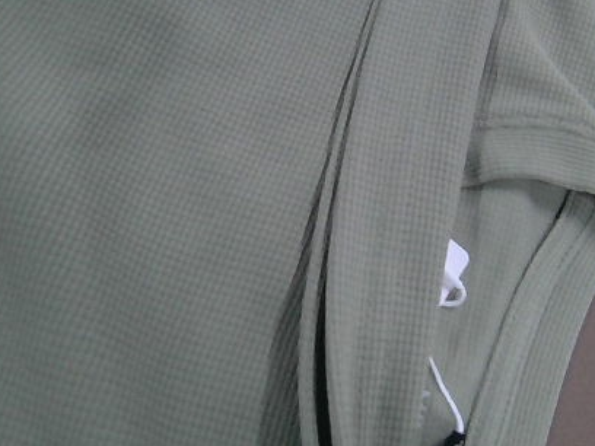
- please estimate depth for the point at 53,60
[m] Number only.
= 0.19
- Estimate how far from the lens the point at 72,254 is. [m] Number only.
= 0.17
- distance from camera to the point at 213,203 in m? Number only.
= 0.19
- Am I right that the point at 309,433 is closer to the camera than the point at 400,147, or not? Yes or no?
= yes
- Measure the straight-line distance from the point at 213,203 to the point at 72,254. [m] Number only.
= 0.04
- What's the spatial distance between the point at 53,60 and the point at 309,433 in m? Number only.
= 0.12
